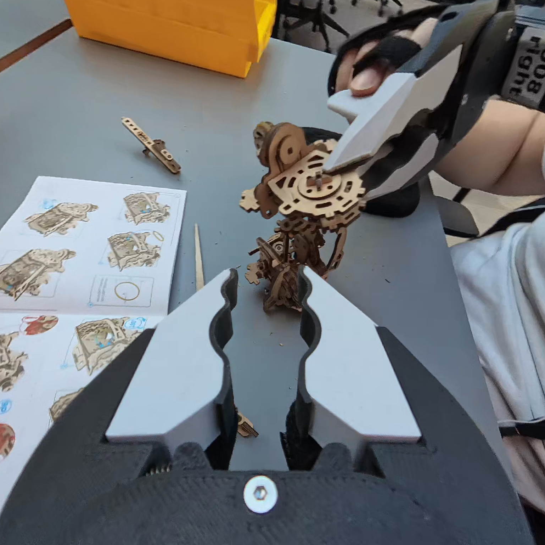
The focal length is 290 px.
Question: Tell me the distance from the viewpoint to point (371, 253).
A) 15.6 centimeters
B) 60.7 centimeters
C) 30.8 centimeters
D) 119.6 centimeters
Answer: C)

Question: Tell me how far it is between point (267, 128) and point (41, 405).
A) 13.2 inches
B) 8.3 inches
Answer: B)

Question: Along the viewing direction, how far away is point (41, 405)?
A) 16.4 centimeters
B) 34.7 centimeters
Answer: A)

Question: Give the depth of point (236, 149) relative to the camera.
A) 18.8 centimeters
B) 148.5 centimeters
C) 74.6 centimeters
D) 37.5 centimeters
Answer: D)

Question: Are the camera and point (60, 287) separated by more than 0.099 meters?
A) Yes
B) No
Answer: A)

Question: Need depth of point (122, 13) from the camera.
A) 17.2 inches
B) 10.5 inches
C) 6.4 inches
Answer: A)

